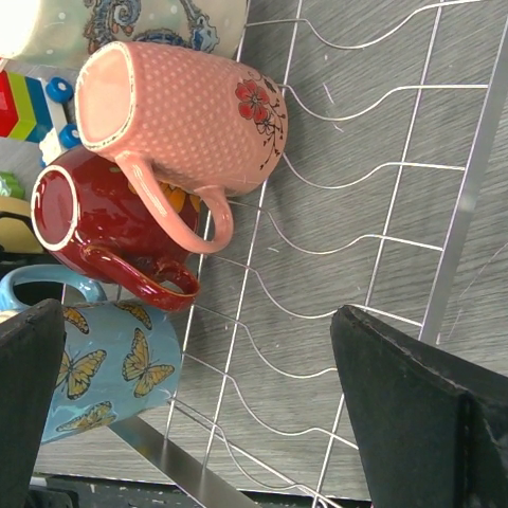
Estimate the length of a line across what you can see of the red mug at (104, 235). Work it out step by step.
Actual span ~ 12.1 cm
Edge pixels: (48, 167), (167, 310)
Span in pixels = sqrt((167 - 48)**2 + (310 - 167)**2) = 186 px
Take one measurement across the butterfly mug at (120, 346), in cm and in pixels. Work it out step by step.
Actual span ~ 8.4 cm
Edge pixels: (107, 425), (129, 301)
Span in pixels = sqrt((129 - 107)**2 + (425 - 301)**2) = 126 px
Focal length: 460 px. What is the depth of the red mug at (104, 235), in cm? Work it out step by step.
Depth = focal length * actual span / span in pixels = 460 * 12.1 / 186 = 29.9 cm
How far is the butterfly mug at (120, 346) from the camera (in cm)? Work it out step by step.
Depth = focal length * actual span / span in pixels = 460 * 8.4 / 126 = 30.7 cm
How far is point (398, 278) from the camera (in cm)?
27.9
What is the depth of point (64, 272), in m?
0.356
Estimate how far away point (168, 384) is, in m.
0.329
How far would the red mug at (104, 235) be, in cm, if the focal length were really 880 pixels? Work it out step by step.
Depth = focal length * actual span / span in pixels = 880 * 12.1 / 186 = 57.2 cm
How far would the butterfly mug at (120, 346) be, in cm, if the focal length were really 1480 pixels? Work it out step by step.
Depth = focal length * actual span / span in pixels = 1480 * 8.4 / 126 = 98.7 cm
